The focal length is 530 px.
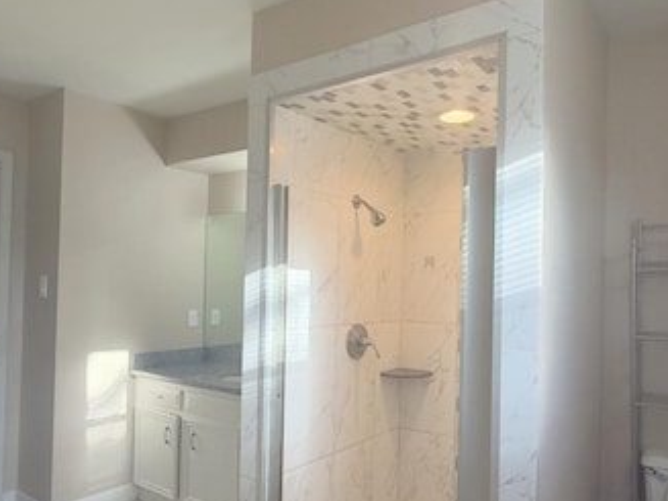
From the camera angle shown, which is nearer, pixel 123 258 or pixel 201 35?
pixel 201 35

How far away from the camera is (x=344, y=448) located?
2.67m

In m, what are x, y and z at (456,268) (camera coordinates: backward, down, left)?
(-2.99, 0.11, -0.71)

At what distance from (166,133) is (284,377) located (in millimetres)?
2271

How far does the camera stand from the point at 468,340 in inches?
65.6

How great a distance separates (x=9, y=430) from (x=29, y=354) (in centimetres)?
49

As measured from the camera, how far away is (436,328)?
3.04m

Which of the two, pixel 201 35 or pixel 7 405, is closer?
pixel 201 35

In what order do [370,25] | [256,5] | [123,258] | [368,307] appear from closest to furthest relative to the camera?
[370,25], [256,5], [368,307], [123,258]

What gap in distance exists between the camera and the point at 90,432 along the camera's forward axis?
326 cm

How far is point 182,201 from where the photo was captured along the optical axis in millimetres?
3841

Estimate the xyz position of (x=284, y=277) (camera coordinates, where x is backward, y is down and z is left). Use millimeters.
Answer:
(-2162, 116, 194)

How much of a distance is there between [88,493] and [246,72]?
2.67 m

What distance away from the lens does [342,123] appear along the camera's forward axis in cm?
258

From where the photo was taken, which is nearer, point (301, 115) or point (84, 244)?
point (301, 115)

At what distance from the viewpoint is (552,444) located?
1604 mm

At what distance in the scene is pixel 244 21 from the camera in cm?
243

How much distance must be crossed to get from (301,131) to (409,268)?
1.16 m

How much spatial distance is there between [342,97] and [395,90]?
0.22 m

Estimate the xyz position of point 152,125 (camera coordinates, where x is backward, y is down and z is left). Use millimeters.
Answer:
(-3678, -823, 1209)

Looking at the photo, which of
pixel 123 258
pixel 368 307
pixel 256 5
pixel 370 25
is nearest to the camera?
pixel 370 25

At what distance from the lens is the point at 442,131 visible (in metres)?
2.71

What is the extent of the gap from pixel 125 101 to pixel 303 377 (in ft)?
7.12
